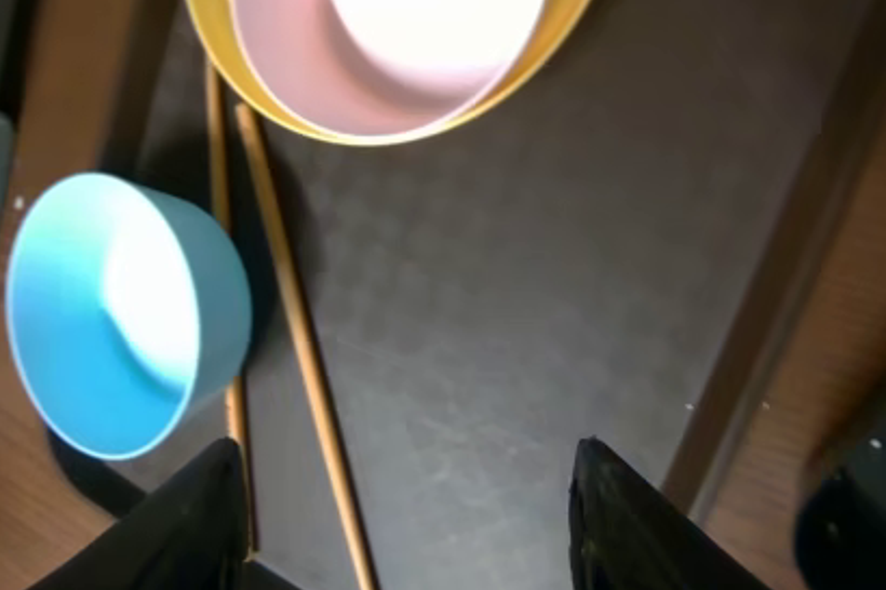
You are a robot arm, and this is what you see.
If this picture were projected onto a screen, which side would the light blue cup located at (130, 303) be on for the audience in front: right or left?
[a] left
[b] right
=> a
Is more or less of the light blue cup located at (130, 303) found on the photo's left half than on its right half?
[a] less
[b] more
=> b
